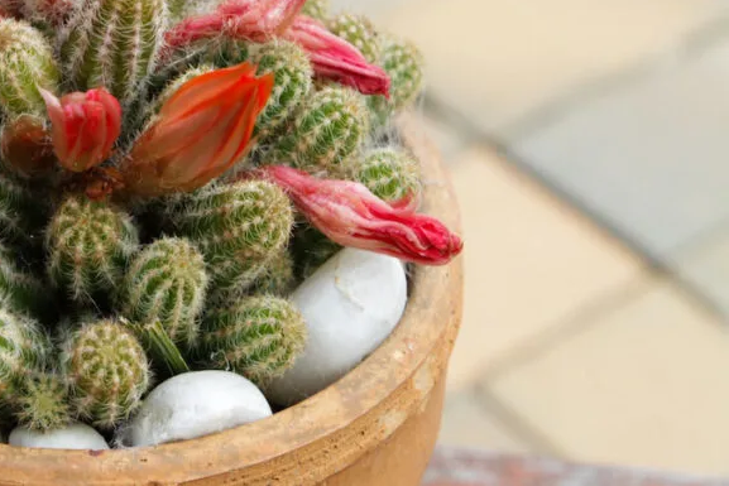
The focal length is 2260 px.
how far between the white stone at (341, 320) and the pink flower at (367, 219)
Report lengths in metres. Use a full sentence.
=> From the white stone at (341, 320) to the pink flower at (367, 219) it is 0.023 m.
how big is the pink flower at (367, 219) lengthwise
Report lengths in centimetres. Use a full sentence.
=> The longest measurement of the pink flower at (367, 219) is around 4.0 cm.
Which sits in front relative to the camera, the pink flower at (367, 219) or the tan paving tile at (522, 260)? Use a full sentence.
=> In the depth comparison of the pink flower at (367, 219) and the tan paving tile at (522, 260), the closer one is the pink flower.
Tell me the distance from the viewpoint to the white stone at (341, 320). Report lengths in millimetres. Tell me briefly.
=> The white stone at (341, 320) sits 434 mm from the camera.
